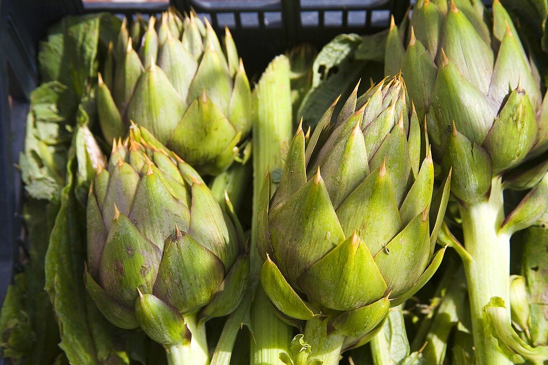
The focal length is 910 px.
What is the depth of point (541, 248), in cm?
46.7
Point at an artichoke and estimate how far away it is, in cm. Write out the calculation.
Position in the image: (352, 216)
Edges: (330, 328), (393, 77)
Size in pixels = √((393 - 330)² + (328 - 77)²) = 259 px
True size ≈ 11.2 cm
Distance from the camera = focal length × true size / size in pixels = 910 × 11.2 / 259 = 39.4 cm
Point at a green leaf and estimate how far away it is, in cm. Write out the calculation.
Position in the image: (331, 77)
Edges: (306, 123), (355, 35)
Size in pixels = √((355 - 306)² + (123 - 35)²) = 101 px
True size ≈ 5.8 cm
Distance from the camera = focal length × true size / size in pixels = 910 × 5.8 / 101 = 52.3 cm
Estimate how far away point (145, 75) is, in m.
0.468
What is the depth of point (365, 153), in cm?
39.5
